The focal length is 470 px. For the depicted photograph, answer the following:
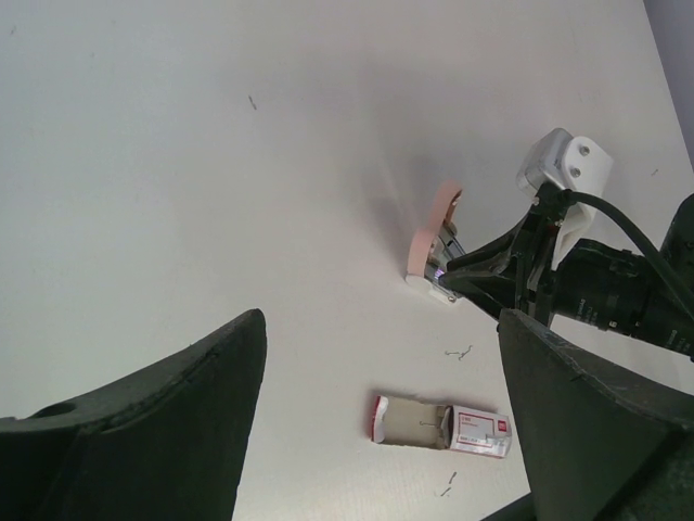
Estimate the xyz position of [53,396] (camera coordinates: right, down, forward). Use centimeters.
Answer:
(-18.4, 8.6, 31.0)

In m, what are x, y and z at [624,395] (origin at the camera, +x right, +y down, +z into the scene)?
(0.047, 0.023, 0.075)

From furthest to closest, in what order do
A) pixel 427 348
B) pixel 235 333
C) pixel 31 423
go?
pixel 427 348
pixel 235 333
pixel 31 423

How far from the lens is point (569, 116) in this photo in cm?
59.3

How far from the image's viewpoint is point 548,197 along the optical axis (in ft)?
0.85

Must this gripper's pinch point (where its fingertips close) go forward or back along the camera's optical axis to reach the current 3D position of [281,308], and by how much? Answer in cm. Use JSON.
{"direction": "forward", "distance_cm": 23.3}

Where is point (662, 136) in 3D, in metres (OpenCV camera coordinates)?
(0.491, -0.194, 0.685)

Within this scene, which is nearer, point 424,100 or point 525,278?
point 525,278

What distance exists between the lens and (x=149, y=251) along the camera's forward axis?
1.152 ft

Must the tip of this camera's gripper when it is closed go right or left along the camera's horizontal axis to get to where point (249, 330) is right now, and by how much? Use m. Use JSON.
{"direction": "left", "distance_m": 0.038}

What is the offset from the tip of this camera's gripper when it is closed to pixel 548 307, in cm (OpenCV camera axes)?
(12.8, 1.4, 16.4)

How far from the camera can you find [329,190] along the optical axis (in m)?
0.42

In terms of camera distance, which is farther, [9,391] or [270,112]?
[270,112]

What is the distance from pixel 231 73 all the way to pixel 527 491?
0.48 m

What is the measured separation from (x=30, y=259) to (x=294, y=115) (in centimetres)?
22.9

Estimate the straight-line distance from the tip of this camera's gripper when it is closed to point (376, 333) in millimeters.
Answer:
268

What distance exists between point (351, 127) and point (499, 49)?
253 mm

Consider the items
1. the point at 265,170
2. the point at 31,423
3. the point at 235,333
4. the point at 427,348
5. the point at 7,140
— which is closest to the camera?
the point at 31,423

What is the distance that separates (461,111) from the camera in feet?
1.68

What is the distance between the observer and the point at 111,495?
69 millimetres

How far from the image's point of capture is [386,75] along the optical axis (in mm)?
477

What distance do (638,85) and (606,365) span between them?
772 millimetres

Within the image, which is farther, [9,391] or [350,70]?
[350,70]

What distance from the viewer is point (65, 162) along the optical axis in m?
0.34

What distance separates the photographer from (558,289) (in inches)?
12.29

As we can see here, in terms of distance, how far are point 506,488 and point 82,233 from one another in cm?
42.4

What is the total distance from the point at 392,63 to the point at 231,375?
44.0 centimetres
